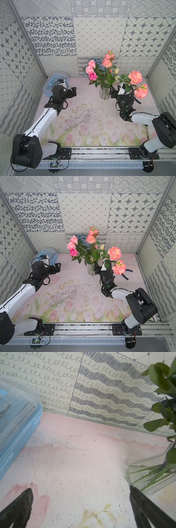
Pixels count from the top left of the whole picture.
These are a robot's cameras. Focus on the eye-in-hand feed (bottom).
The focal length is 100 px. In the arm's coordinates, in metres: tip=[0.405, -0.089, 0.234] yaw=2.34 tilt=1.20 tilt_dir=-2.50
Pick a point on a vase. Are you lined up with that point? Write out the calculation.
Vase: at (155, 474)
Spot straight below the gripper: (55, 514)
Error right in the image ~ 0.273 m
Error up in the image ~ 0.092 m
Image right, in the arm's axes = (cos(yaw), sin(yaw)) = (cos(2.34), sin(2.34)) = (-0.696, 0.718)
Image up, in the arm's axes = (-sin(yaw), cos(yaw)) = (-0.718, -0.696)
Move = error right * image right + error up * image up = 0.273 * (-0.696, 0.718) + 0.092 * (-0.718, -0.696) = (-0.256, 0.132) m
Goal = tip + move = (0.405, -0.089) + (-0.256, 0.132) = (0.149, 0.043) m
Distance to move = sqrt((-0.256)**2 + 0.132**2) = 0.288 m
Lined up (within 0.02 m)? 0.288 >= 0.02, so no
